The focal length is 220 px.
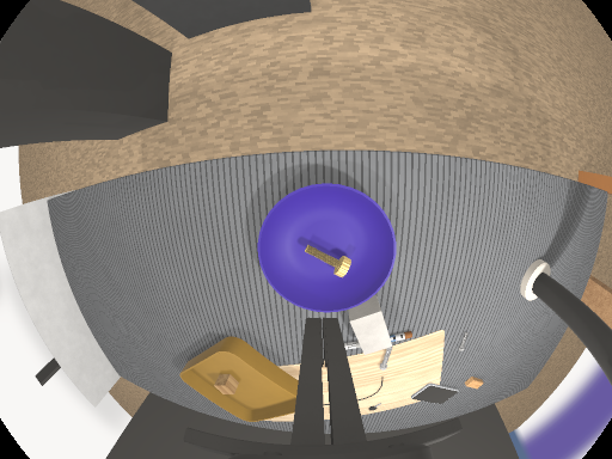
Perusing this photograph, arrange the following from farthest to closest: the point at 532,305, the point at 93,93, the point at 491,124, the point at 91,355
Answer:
the point at 491,124, the point at 91,355, the point at 93,93, the point at 532,305

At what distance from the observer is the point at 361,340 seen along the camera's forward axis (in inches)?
12.21

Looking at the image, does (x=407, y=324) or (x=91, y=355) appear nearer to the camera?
(x=407, y=324)

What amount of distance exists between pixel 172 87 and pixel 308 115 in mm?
750

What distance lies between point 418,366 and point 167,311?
0.56 metres

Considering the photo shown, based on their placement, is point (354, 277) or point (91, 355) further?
point (91, 355)

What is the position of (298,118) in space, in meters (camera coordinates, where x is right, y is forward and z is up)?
(-0.033, 0.863, 0.466)

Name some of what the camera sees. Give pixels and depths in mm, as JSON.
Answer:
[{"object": "cube", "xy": [226, 384], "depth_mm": 401}, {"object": "tray", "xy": [251, 385], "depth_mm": 436}, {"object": "phone", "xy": [434, 393], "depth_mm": 395}, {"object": "marker", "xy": [393, 337], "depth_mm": 345}, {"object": "bolt", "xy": [340, 264], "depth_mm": 300}, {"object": "bowl", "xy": [332, 233], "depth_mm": 308}]

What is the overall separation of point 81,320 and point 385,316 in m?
1.03

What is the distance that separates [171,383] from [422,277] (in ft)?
2.53

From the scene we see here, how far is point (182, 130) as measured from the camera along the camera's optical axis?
91.7 centimetres

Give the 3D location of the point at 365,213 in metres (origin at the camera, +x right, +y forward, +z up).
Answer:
(0.077, 0.283, 0.021)

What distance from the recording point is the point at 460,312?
1.085 feet

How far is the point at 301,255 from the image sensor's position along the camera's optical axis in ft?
1.06

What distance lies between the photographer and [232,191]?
1.017ft

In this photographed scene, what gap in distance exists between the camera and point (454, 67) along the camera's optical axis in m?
0.69

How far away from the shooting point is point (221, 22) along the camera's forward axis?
0.69 meters

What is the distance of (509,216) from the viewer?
0.891ft
